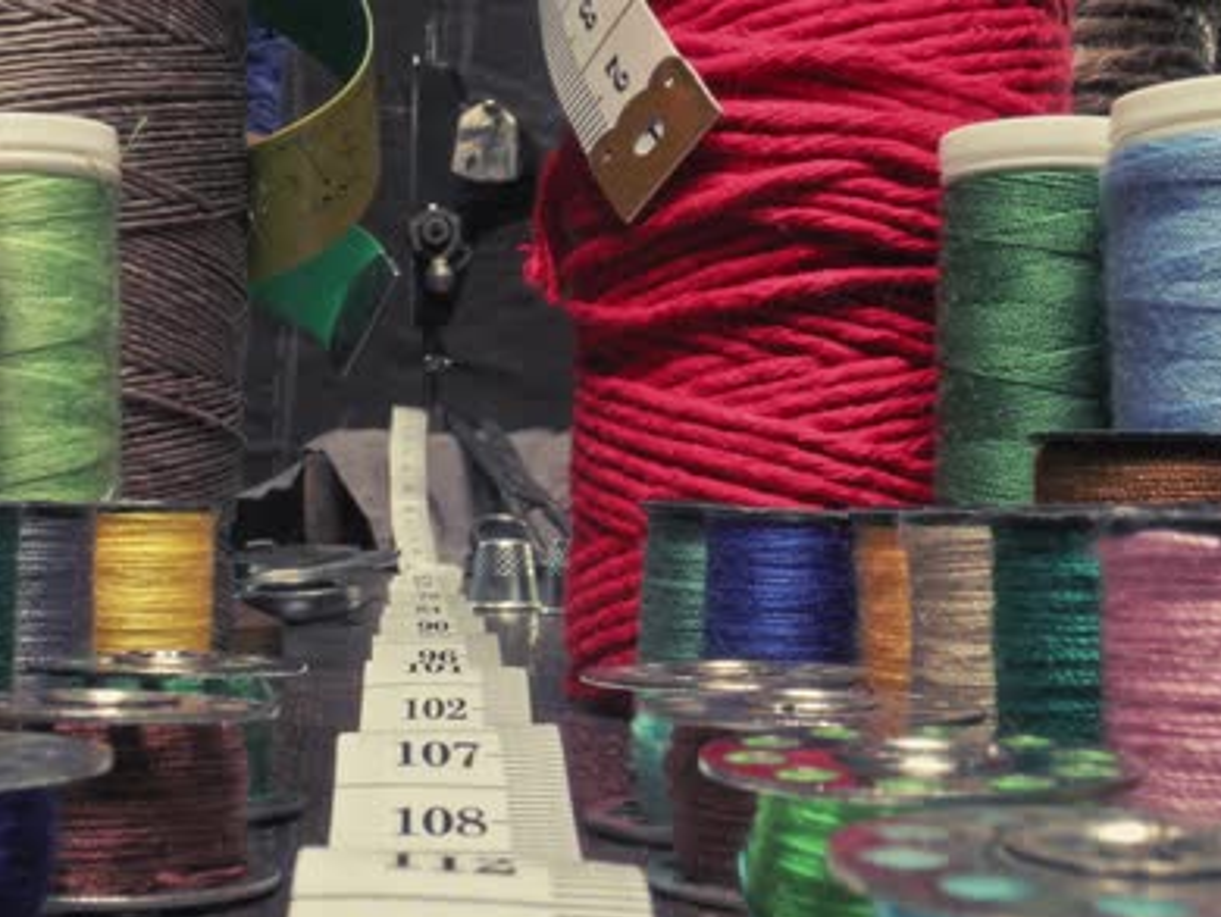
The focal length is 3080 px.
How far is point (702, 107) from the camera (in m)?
0.291
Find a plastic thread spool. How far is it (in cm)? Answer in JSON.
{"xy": [51, 314], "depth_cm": 29.1}
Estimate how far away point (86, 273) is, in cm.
29.5
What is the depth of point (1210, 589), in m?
0.198
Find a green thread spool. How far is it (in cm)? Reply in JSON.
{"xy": [1019, 298], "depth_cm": 27.3}
